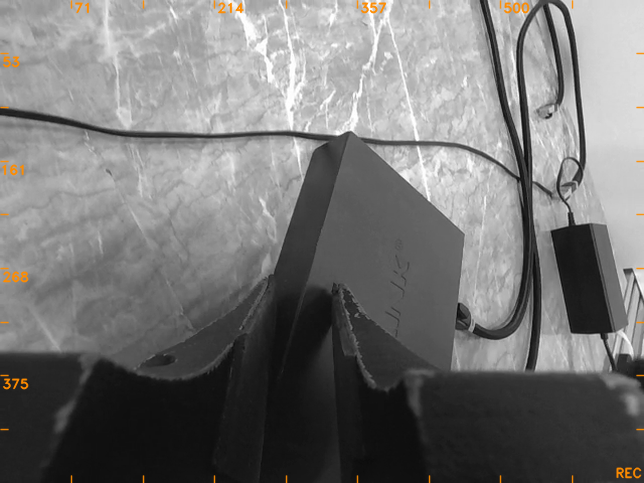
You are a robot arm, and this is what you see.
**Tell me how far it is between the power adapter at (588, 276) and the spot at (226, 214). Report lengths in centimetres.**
36.5cm

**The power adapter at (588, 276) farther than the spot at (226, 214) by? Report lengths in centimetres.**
21.5cm

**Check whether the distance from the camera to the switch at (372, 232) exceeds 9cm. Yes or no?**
yes

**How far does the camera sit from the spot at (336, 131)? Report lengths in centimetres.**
20.8cm

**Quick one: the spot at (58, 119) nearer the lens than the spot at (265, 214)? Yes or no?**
yes

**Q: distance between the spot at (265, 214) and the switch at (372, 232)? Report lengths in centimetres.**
4.7cm

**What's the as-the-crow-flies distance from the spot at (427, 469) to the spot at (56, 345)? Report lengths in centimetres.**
11.8cm

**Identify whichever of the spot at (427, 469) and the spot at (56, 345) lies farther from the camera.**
the spot at (56, 345)

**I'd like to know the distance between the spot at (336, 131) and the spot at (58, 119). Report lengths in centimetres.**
12.7cm

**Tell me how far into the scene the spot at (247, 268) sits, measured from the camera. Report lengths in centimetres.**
15.8cm

